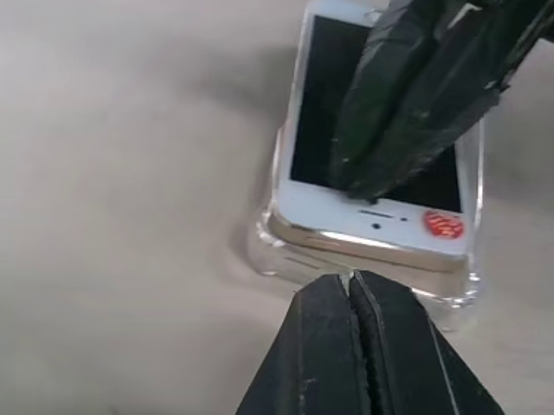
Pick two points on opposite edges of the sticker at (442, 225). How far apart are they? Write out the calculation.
Physical span ≈ 1.1 cm
Opposite edges: (424, 225), (464, 225)
Span in pixels = 464 - 424 = 40 px
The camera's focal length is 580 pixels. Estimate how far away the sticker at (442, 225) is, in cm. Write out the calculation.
Depth = focal length · physical span / span in pixels = 580 · 1.1 / 40 = 15.9 cm
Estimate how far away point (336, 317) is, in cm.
7.8
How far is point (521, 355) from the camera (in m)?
0.14
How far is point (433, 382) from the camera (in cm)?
6.7
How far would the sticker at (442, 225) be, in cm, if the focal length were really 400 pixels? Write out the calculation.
Depth = focal length · physical span / span in pixels = 400 · 1.1 / 40 = 11.0 cm
